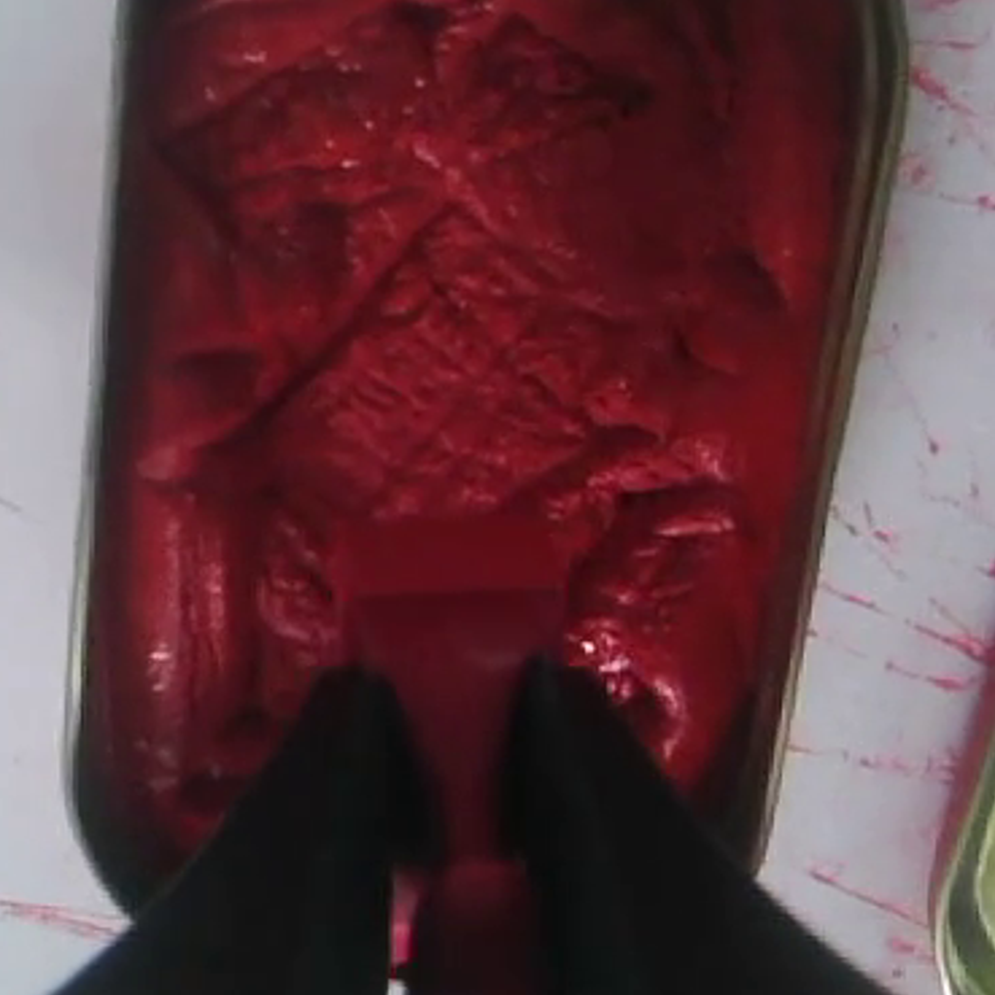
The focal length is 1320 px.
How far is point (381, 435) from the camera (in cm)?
16.3
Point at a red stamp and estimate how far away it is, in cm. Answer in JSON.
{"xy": [448, 629], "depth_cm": 11.6}
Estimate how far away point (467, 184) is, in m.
0.156
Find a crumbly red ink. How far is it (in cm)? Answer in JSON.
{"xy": [470, 260], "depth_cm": 15.9}
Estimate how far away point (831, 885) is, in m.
0.185
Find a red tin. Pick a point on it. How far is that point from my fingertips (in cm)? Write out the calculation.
Where the fingertips would meet: at (454, 764), depth ≈ 12.0 cm
Red tin: at (98, 502), depth ≈ 15.8 cm
Ahead = object depth − fingertip depth = 15.8 − 12.0 = 3.8 cm
Right of the fingertips ≈ -4.2 cm
Down from the fingertips ≈ -2.1 cm
Distance = √(ahead² + right² + down²) = √(3.8² + (-4.2)² + (-2.1)²) = 6.0 cm
